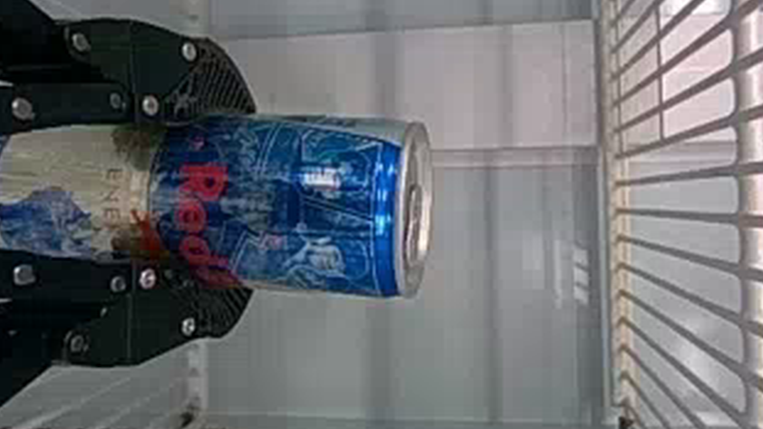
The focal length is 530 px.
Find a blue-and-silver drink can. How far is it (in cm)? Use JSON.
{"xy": [283, 199], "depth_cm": 13.8}
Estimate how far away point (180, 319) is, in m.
0.147
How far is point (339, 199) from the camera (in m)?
0.136
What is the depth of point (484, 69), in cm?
35.7
